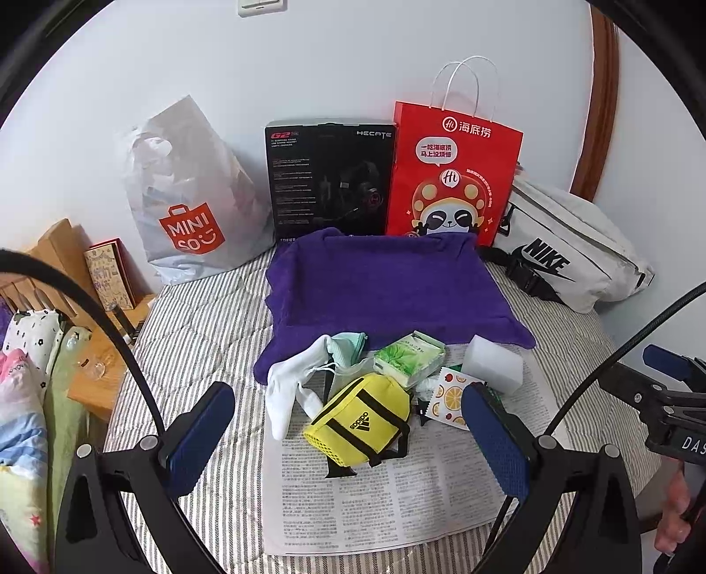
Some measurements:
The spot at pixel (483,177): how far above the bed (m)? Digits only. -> 0.170
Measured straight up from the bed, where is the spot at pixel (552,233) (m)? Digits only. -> 0.119
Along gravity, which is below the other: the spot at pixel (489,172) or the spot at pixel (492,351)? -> spot at pixel (492,351)
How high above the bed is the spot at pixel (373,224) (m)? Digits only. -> 0.051
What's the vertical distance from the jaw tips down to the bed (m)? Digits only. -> 0.174
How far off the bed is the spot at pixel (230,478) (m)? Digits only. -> 0.000
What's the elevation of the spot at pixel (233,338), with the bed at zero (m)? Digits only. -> 0.000
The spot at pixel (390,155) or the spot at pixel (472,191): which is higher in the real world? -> spot at pixel (390,155)
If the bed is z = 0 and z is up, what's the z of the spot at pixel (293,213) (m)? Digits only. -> 0.076
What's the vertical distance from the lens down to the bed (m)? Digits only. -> 0.292
